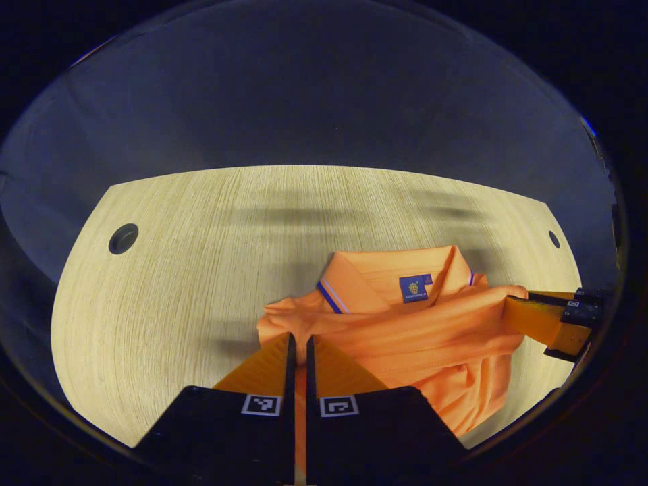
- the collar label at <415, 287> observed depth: 21.4 centimetres
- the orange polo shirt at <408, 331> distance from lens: 17.4 centimetres
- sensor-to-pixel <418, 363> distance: 16.0 centimetres
